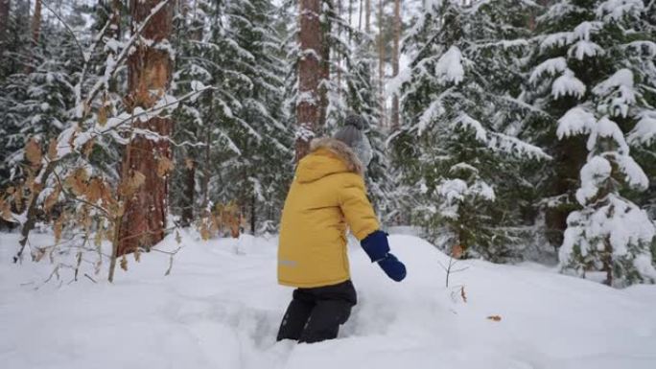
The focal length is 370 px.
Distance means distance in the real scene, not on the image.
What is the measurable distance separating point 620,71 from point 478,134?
2.78 m

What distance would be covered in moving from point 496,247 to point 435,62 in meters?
3.94

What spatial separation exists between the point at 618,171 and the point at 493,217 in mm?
2290

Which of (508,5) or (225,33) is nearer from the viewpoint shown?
(508,5)

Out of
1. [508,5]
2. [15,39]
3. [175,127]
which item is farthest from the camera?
[15,39]

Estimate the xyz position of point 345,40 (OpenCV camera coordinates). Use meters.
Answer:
(0.46, -3.72, 9.51)

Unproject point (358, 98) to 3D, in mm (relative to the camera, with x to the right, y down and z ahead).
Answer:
(847, -2419, 10320)

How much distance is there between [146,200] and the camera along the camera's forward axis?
15.3 feet

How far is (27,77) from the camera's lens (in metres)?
14.3

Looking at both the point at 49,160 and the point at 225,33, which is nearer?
the point at 49,160

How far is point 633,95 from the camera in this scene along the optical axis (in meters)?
6.52

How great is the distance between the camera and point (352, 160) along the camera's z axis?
2.75m

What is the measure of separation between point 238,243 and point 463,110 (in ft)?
16.3

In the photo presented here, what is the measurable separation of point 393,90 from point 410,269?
460cm

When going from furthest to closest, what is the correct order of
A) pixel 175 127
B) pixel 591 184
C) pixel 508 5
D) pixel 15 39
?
pixel 15 39, pixel 175 127, pixel 508 5, pixel 591 184

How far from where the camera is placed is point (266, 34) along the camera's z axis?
14.2 m

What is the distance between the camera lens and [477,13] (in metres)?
7.18

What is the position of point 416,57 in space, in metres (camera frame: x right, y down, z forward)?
(1.89, -2.69, 7.83)

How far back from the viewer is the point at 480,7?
6.93 meters

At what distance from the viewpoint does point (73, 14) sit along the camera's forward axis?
74.1ft

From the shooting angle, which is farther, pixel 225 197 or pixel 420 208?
pixel 225 197

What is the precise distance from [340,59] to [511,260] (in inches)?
254

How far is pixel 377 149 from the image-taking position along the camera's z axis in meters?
15.6
